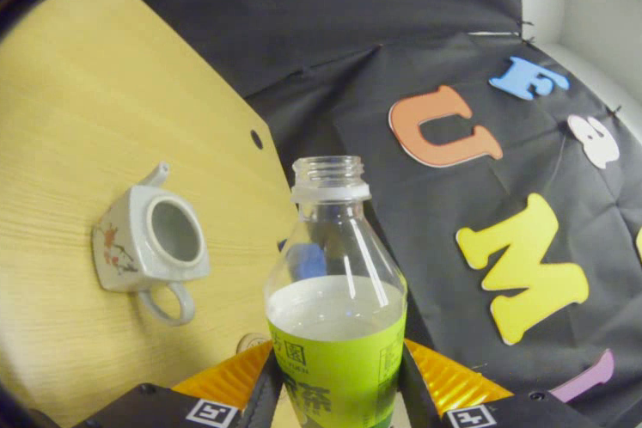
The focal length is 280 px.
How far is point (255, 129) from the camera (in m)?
0.777
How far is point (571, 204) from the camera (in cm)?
63.7
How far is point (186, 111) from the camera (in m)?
0.397
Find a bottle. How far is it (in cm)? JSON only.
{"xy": [334, 287], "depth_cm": 10.1}
